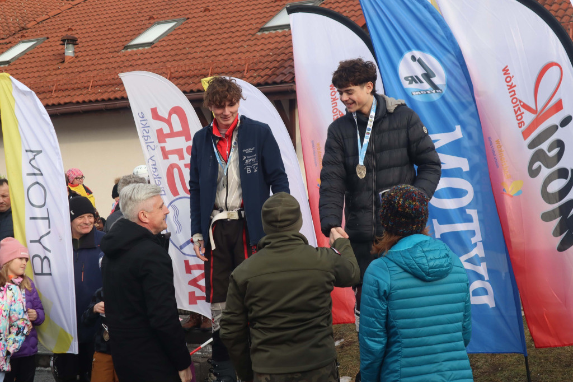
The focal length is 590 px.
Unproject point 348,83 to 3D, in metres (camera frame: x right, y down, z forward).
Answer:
(0.41, -0.71, 3.93)

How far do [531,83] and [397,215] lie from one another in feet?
6.85

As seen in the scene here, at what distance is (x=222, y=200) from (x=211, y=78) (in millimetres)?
1373

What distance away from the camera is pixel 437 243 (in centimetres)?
299

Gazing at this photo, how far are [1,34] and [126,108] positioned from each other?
7584 mm

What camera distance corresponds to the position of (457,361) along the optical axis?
9.63 feet

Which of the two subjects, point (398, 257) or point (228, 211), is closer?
point (398, 257)

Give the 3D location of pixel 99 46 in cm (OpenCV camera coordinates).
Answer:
(-488, -379, 1555)

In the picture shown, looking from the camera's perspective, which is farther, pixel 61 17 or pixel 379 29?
pixel 61 17

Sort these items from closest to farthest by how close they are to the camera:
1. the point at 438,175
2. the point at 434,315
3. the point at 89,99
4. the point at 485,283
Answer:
1. the point at 434,315
2. the point at 438,175
3. the point at 485,283
4. the point at 89,99

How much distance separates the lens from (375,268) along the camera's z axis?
300 cm

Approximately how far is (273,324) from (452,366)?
3.01 ft

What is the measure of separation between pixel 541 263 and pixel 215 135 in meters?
2.61

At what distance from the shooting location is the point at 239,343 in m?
3.23

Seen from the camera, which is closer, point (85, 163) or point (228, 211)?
point (228, 211)

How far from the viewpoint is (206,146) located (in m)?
4.45

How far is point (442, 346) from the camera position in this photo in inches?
115

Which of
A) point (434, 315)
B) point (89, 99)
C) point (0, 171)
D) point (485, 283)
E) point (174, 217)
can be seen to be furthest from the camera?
point (0, 171)

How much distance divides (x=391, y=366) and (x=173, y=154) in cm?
365

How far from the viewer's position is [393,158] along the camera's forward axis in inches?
154

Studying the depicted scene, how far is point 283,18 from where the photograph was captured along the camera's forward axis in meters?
13.5

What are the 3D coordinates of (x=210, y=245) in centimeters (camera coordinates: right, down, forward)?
(-55, 40, 430)

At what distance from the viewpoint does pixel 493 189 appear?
464 cm
